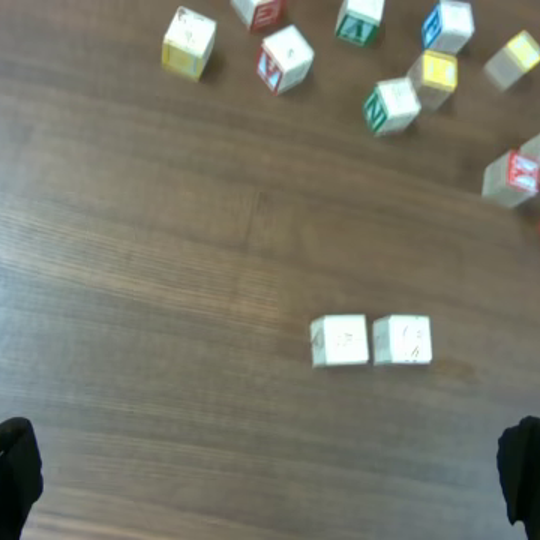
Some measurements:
Operator: In the camera image, does the pale wooden cube located at (x=402, y=330) fail to be on the gripper's right?
Robot: No.
Operator: To close the horizontal gap between the pale wooden cube located at (x=402, y=330) and the gripper by moving only the pale wooden cube located at (x=402, y=330), should it be shifted right or left?
Robot: Left.
